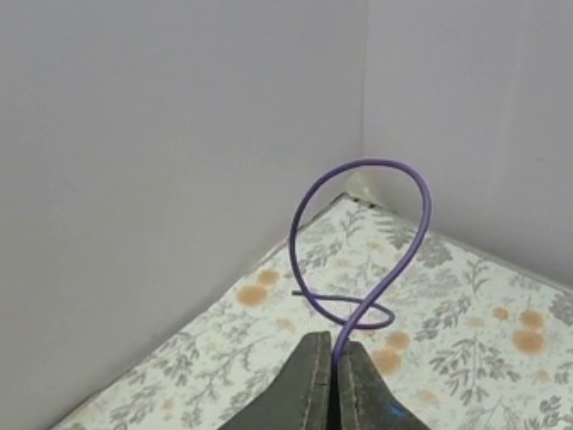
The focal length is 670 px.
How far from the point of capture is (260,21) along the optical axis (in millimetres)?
762

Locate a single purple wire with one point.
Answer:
[358, 241]

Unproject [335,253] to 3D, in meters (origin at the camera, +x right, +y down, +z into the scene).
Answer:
(0.070, 0.055, 0.944)

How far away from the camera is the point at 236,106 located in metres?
0.783

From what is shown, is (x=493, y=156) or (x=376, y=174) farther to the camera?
(x=376, y=174)

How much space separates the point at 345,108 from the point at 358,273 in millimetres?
245

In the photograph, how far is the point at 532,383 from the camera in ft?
2.426

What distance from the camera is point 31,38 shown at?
21.73 inches

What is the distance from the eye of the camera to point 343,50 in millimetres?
923

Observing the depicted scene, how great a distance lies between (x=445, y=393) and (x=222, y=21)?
0.471m

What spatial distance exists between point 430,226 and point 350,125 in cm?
19.9

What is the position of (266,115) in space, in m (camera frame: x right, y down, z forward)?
(-0.022, -0.121, 0.838)

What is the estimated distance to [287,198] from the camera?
947 mm

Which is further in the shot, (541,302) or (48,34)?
(541,302)

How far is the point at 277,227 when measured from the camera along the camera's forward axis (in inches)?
37.61

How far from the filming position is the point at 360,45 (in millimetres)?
950

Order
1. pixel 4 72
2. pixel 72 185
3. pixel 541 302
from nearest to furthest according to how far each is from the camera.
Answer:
pixel 4 72
pixel 72 185
pixel 541 302

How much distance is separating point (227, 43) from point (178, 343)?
14.01 inches
